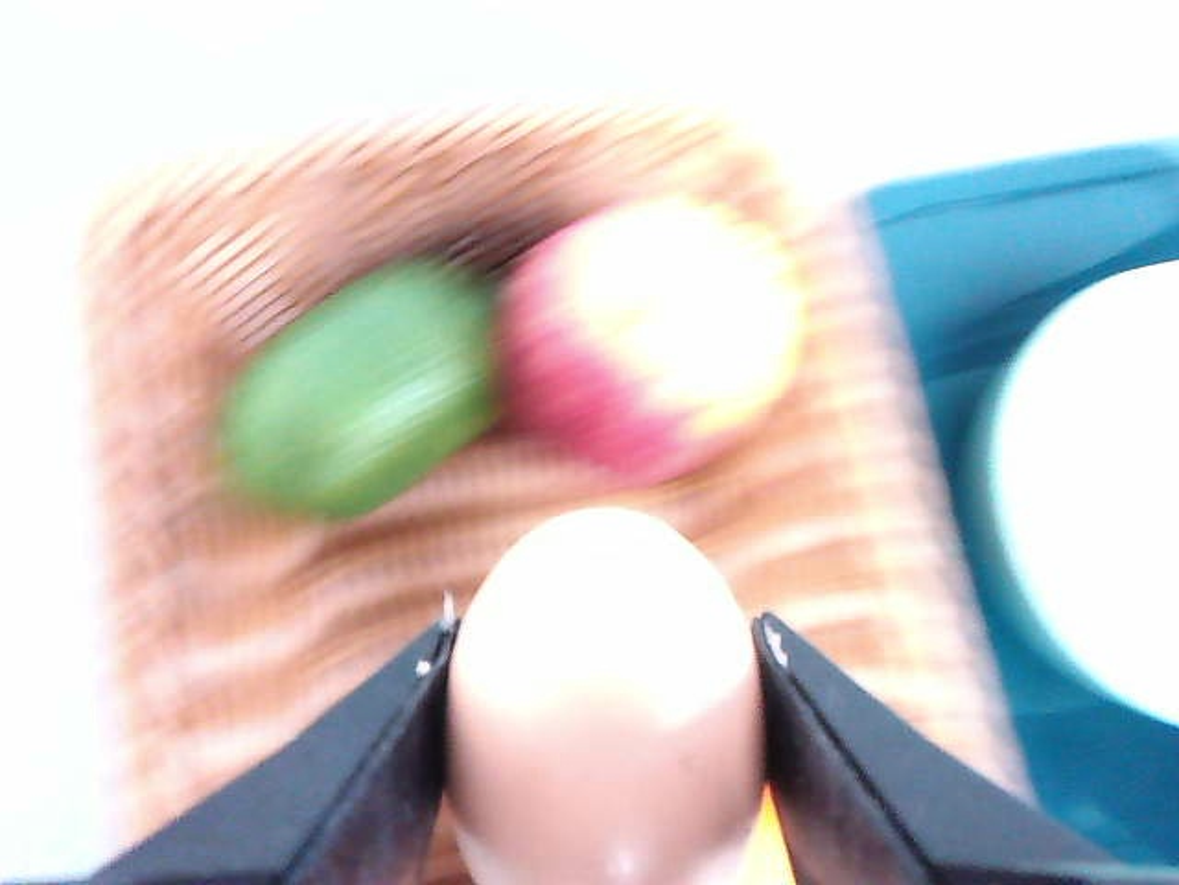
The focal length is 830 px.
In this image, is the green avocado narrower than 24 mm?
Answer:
no
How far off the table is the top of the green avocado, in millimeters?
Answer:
66 mm
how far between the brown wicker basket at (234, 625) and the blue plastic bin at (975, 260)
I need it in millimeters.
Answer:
282 mm
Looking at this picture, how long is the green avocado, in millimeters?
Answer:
88 mm
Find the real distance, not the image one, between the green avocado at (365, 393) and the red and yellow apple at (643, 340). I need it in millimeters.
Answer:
72 mm
